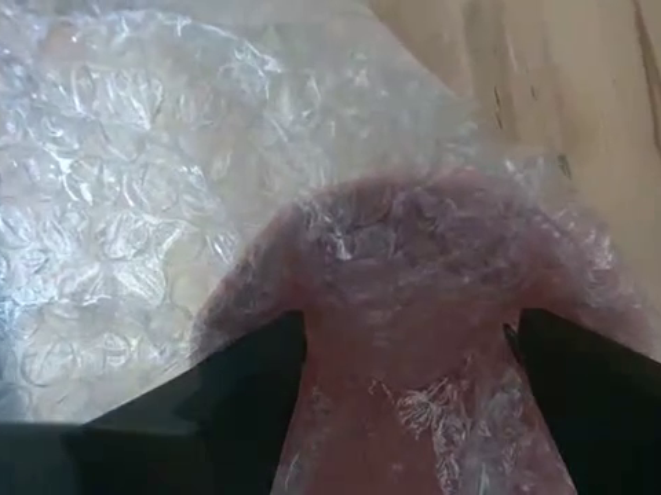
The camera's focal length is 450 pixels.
claw tip to the bubble wrap at <134, 206> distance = 5.0in.
